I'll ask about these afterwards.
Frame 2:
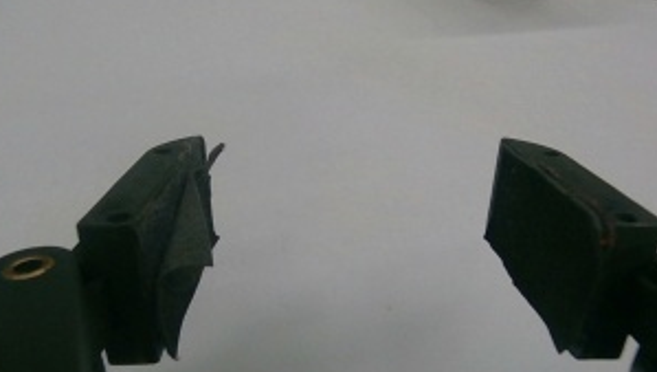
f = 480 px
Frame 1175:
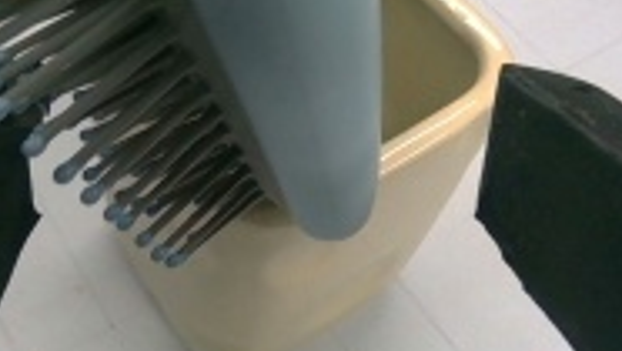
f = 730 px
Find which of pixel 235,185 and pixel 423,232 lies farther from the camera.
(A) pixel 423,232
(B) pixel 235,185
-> (A) pixel 423,232
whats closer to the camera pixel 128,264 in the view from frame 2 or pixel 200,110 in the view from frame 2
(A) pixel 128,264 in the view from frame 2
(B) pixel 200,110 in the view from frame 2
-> (A) pixel 128,264 in the view from frame 2
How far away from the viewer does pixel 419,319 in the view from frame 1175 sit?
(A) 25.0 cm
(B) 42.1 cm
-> (A) 25.0 cm
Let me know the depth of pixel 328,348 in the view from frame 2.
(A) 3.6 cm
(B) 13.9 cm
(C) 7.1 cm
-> (B) 13.9 cm
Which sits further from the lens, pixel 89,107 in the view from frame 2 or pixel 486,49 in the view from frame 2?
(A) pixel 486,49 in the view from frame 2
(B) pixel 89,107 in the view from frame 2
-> (A) pixel 486,49 in the view from frame 2
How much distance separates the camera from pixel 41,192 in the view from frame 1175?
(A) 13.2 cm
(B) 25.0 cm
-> (B) 25.0 cm
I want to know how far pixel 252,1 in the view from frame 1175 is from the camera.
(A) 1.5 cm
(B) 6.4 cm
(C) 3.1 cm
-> (B) 6.4 cm
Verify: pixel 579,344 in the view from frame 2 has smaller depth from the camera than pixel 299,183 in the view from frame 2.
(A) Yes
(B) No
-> (A) Yes
